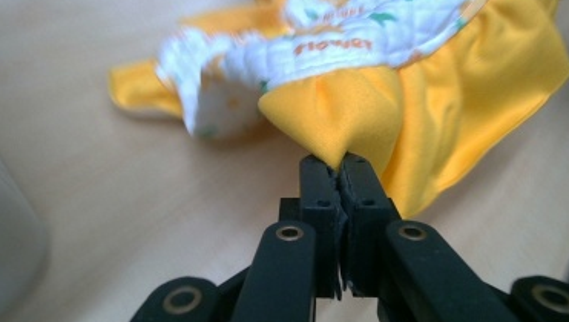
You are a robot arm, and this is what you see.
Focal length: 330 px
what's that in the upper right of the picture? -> It's a piece of yellow fabric with a white printed band, maybe a garment.
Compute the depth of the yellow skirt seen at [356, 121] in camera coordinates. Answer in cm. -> 11.2 centimetres
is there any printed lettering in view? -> Yes, there's orange lettering on the white part.
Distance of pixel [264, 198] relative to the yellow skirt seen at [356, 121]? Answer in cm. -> 10.6 centimetres
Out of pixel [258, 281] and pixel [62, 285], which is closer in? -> pixel [258, 281]
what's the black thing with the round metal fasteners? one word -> Gripper
